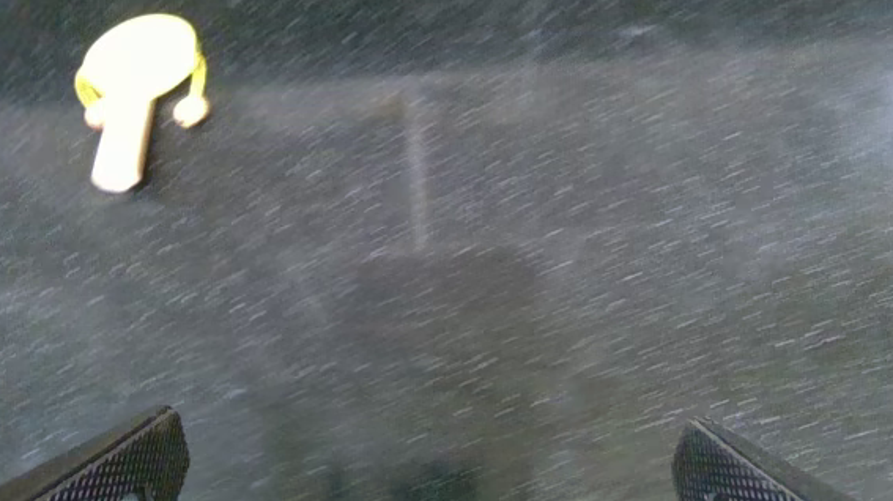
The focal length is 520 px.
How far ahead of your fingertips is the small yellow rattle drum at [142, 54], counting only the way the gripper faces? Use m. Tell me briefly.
Still 0.191 m.
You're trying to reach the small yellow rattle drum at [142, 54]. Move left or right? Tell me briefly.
Left.
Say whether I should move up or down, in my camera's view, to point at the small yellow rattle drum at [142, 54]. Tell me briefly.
Up.
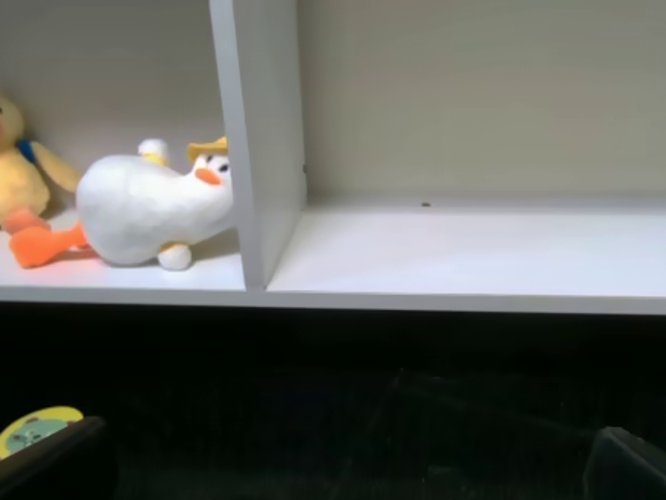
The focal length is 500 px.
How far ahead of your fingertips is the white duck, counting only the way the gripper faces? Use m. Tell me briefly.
Still 0.241 m.
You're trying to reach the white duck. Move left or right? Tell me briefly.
Left.
